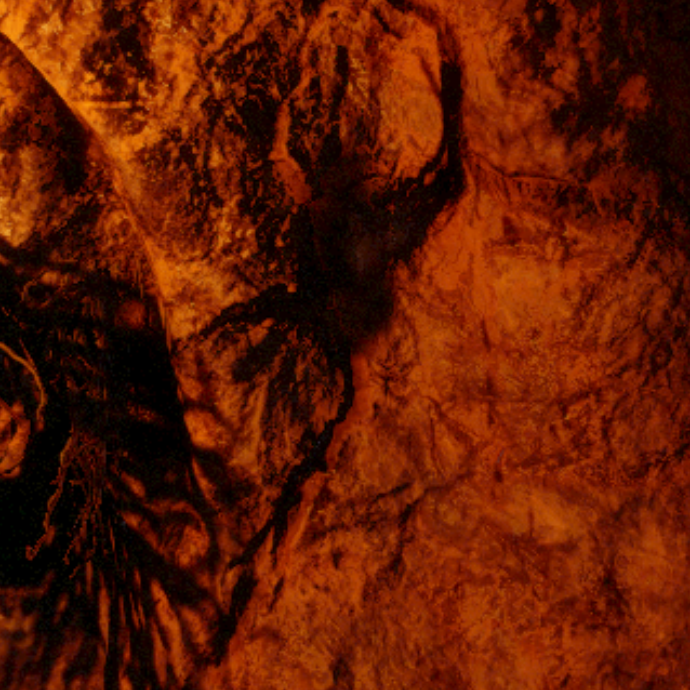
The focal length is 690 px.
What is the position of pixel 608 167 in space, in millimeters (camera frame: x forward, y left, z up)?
(1331, -526, 356)

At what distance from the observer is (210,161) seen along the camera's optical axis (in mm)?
1502

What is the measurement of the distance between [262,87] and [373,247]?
457 millimetres

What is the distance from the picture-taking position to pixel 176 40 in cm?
147

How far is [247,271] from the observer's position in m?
1.57

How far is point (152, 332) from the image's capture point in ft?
5.86

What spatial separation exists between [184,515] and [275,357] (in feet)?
1.52

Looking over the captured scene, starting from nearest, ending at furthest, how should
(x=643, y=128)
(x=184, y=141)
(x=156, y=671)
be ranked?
1. (x=643, y=128)
2. (x=184, y=141)
3. (x=156, y=671)

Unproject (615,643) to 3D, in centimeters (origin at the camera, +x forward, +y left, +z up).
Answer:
(140, -54, -58)

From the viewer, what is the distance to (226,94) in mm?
1497

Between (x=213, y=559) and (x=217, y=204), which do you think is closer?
(x=217, y=204)

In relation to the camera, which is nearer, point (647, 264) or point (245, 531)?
point (647, 264)

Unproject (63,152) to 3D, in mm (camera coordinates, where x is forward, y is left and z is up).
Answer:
(1708, 694, 483)

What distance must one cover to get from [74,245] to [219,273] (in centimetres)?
44

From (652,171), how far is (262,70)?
2.84ft

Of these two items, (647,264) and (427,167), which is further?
(427,167)

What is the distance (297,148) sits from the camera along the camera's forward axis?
5.14ft

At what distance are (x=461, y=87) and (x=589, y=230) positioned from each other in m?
0.42

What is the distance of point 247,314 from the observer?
159cm

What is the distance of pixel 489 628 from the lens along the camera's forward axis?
1556 millimetres

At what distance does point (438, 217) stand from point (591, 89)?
1.56 ft

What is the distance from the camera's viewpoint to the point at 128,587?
1.91 meters

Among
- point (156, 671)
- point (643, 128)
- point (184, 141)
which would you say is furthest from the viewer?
point (156, 671)
